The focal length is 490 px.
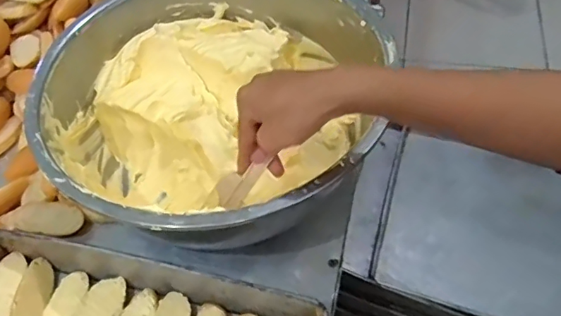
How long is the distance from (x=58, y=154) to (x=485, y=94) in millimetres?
405

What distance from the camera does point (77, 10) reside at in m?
0.714

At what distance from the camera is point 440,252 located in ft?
2.638

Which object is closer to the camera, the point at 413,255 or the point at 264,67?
the point at 264,67

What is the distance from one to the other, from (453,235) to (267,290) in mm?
452

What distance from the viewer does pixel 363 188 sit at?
2.765ft

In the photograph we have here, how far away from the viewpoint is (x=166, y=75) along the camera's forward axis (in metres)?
0.623

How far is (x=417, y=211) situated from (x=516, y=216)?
0.138 meters

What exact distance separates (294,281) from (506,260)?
0.407m

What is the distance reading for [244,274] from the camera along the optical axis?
53.5 centimetres

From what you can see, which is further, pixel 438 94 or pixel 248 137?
pixel 248 137

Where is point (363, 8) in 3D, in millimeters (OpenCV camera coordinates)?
(91, -168, 571)

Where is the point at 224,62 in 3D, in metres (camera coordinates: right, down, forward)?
(-0.070, -0.118, 0.606)

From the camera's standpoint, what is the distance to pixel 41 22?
0.721 metres

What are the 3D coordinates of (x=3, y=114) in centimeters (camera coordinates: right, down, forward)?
(-38.7, -6.1, 65.2)

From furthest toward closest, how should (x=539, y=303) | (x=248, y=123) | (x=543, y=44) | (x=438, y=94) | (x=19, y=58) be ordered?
(x=543, y=44)
(x=539, y=303)
(x=19, y=58)
(x=248, y=123)
(x=438, y=94)

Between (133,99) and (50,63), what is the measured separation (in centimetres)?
10.5

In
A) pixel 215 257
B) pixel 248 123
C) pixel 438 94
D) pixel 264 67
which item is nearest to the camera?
pixel 438 94

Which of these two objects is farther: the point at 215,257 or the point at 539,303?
the point at 539,303

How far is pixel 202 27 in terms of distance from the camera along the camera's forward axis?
0.651m

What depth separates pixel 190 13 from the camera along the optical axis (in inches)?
26.96

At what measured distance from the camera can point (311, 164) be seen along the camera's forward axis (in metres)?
0.545

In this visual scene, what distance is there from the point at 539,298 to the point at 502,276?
52 millimetres
